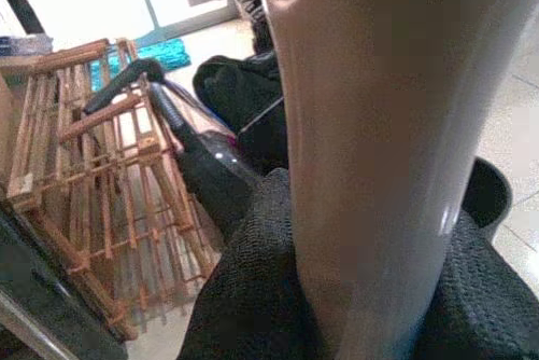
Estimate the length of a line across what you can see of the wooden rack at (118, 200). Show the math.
True size ~ 62.7 cm
Edge pixels: (30, 74), (187, 299)
Apparent size = sqrt((187 - 30)**2 + (299 - 74)**2) = 274 px
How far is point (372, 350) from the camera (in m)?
0.064
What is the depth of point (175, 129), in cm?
92.7
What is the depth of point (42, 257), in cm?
72.5
